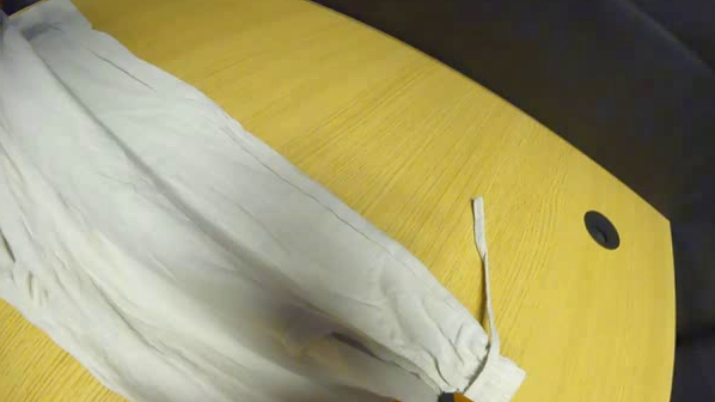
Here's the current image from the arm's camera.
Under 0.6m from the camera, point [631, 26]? Yes
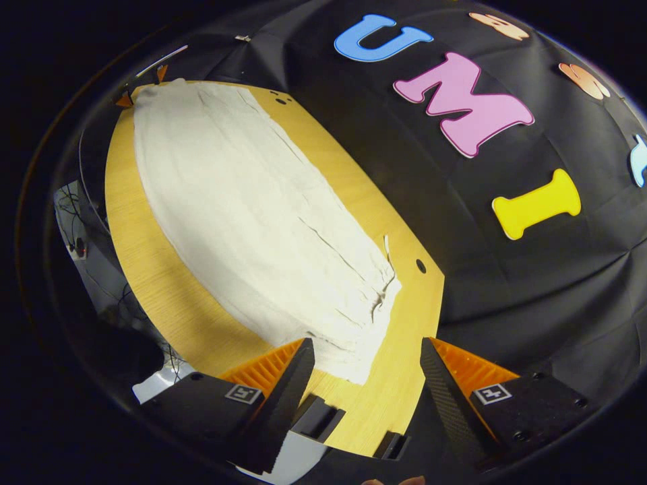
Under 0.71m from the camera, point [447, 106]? Yes
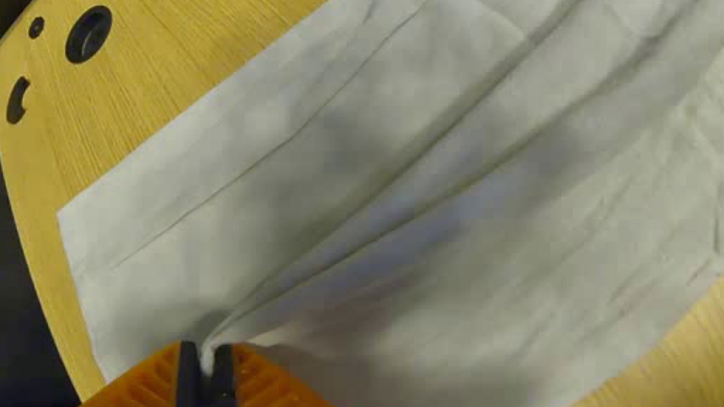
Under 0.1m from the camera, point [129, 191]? No
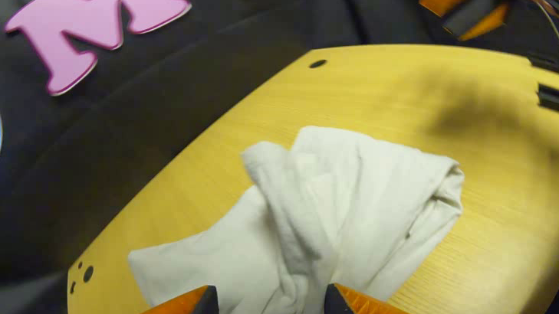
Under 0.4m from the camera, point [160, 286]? Yes
